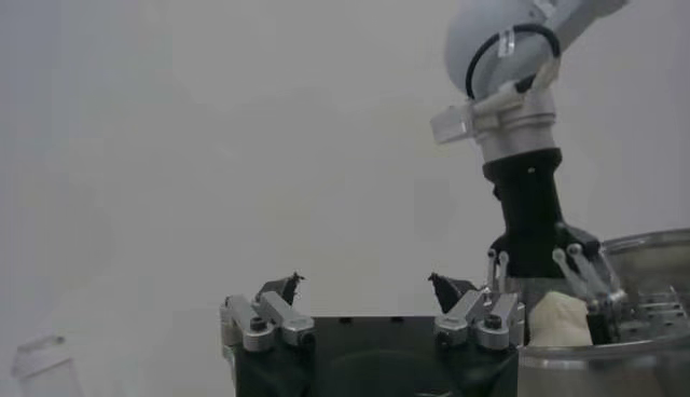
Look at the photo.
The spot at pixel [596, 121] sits 671 mm from the camera.
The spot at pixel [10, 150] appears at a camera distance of 620 mm.
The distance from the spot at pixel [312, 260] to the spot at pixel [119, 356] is 388 mm.
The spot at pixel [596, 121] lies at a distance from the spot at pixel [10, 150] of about 1075 mm.
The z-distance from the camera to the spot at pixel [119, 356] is 635 mm.
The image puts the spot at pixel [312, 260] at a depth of 661 mm.
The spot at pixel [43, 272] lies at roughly 622 mm from the camera.
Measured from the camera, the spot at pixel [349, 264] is 663 mm away.
